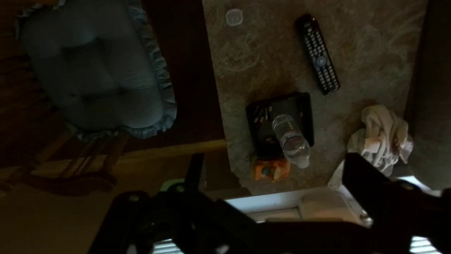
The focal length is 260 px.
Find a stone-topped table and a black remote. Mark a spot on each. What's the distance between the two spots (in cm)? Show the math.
Stone-topped table: at (373, 49), depth ~ 66.2 cm
Black remote: at (317, 54), depth ~ 63.7 cm
Offset across the image ~ 15.1 cm
Depth offset = 66.2 - 63.7 = 2.5 cm
Total distance = sqrt(offset across the image**2 + depth offset**2) = sqrt(15.1**2 + 2.5**2) = 15.3 cm
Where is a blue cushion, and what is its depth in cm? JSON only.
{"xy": [95, 70], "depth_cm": 78.4}
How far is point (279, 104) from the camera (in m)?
0.722
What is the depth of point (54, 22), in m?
0.725
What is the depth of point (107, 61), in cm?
77.1
